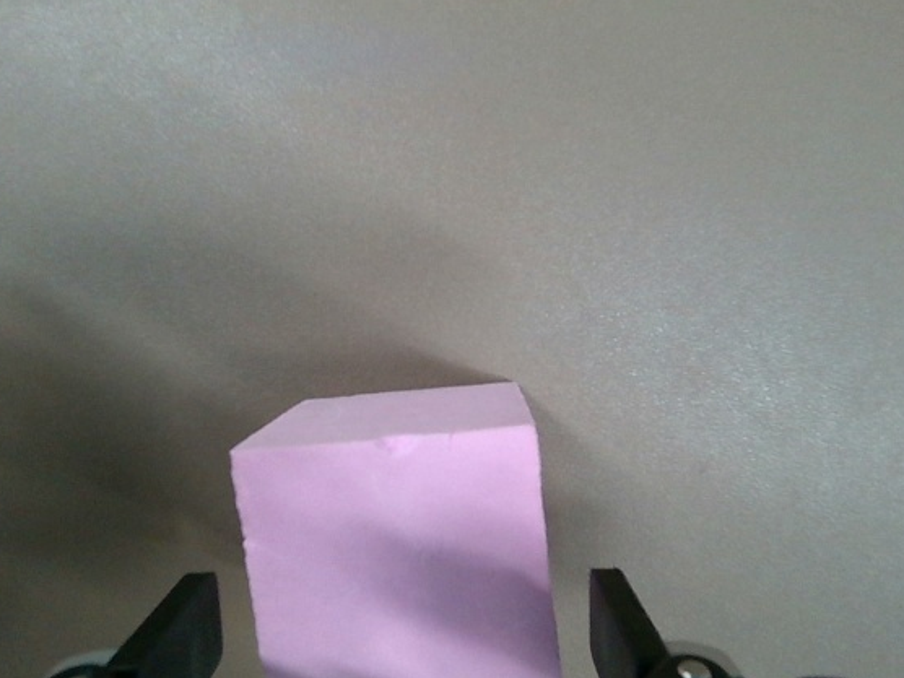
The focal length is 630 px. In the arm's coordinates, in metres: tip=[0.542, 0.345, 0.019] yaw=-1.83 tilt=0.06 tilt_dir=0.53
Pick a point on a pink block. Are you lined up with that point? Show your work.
Pink block: at (395, 560)
Spot straight below the gripper: (406, 579)
Offset right in the image ≈ 0.002 m
Offset up in the image ≈ 0.021 m
Image right, in the arm's axes = (cos(yaw), sin(yaw)) = (cos(-1.83), sin(-1.83)) = (-0.256, -0.967)
Image up, in the arm's axes = (-sin(yaw), cos(yaw)) = (0.967, -0.256)
Move = offset right × image right + offset up × image up = 0.002 × (-0.256, -0.967) + 0.021 × (0.967, -0.256) = (0.020, -0.007) m
New position = tip + move = (0.542, 0.345) + (0.020, -0.007) = (0.562, 0.338) m
Distance to move = √(0.020² + (-0.007)²) = 0.021 m
Lined up (within 0.02 m)? 0.021 ≥ 0.02, so no
